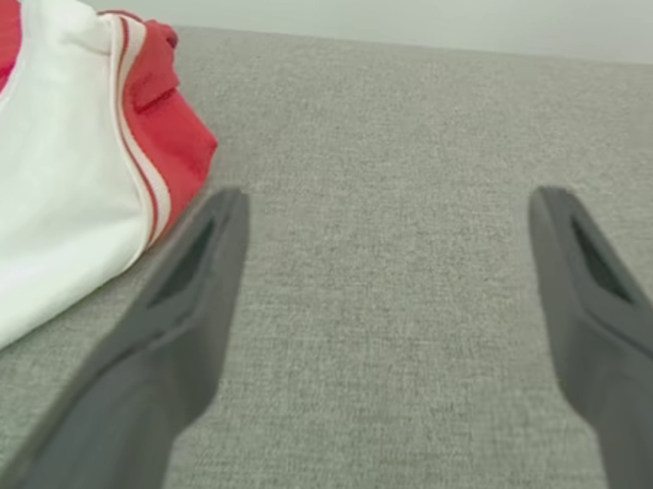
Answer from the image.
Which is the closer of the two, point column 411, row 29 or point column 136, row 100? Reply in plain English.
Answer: Point column 136, row 100 sits closer.
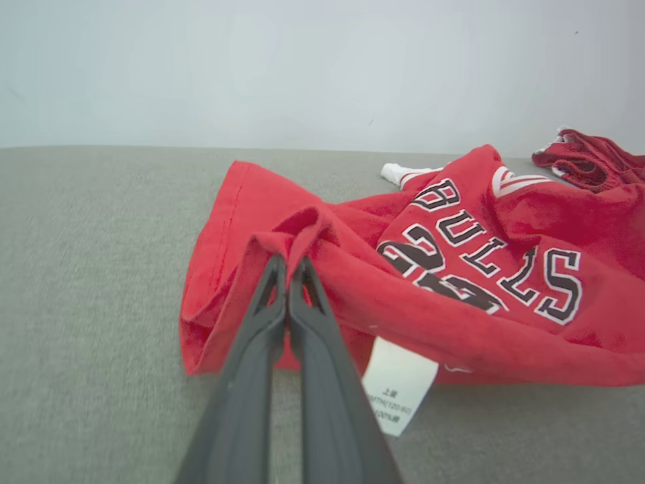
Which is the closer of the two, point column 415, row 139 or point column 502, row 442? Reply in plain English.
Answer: Point column 502, row 442 sits closer.
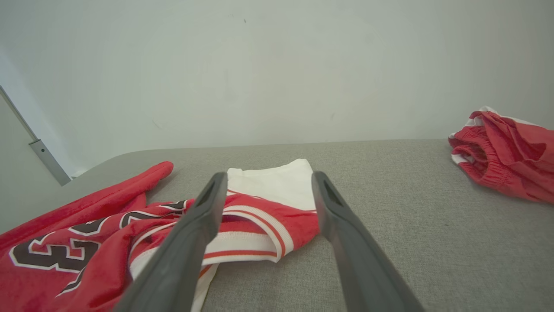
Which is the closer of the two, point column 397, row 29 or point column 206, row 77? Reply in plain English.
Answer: Point column 397, row 29 sits closer.
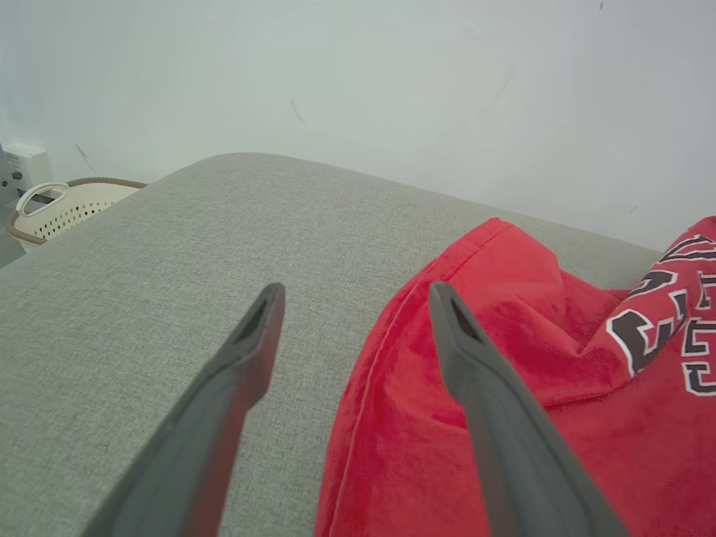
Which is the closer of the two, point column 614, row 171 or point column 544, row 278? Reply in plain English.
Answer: Point column 544, row 278 sits closer.
